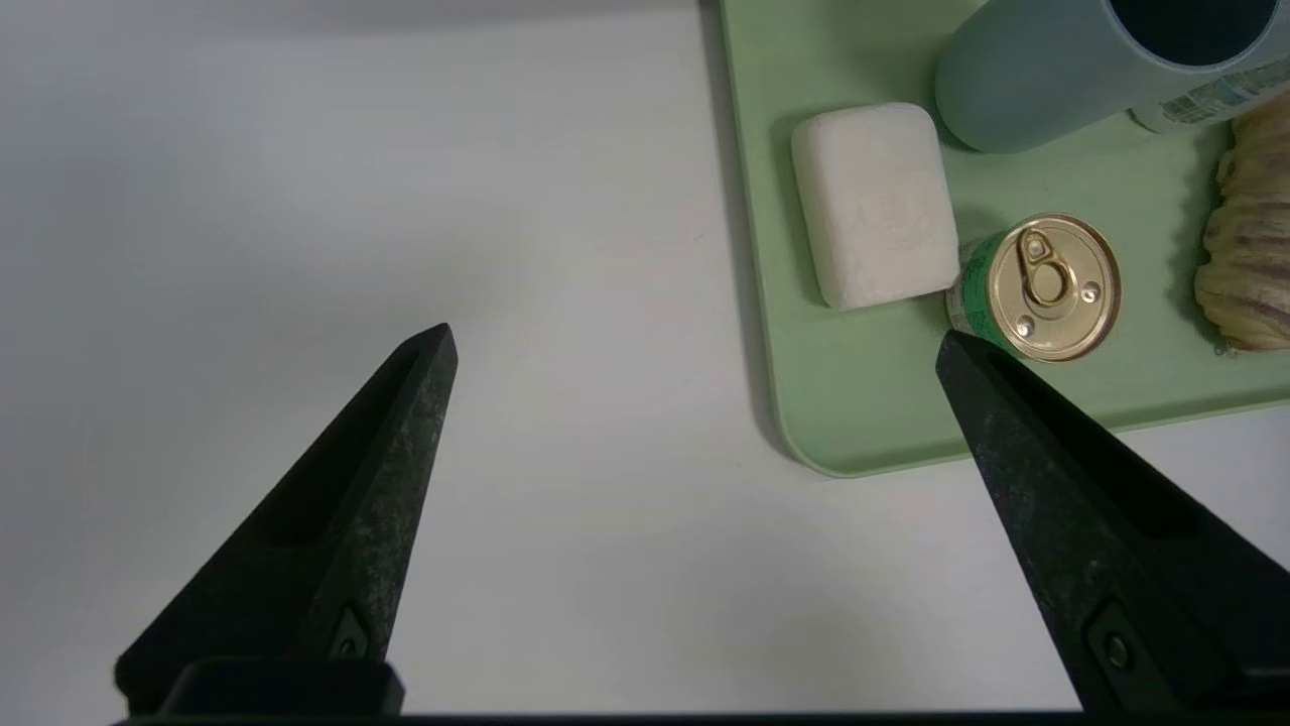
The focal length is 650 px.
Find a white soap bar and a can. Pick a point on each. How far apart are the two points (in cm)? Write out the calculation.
White soap bar: at (867, 149), depth ≈ 27.8 cm
Can: at (1032, 298), depth ≈ 28.0 cm
Offset across the image ≈ 9.7 cm
Depth offset = 28.0 − 27.8 = 0.2 cm
Distance = √(offset across the image² + depth offset²) = √(9.7² + 0.2²) = 9.7 cm
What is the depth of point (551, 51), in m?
0.289
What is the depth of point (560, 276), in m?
0.287
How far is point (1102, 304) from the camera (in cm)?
28.5
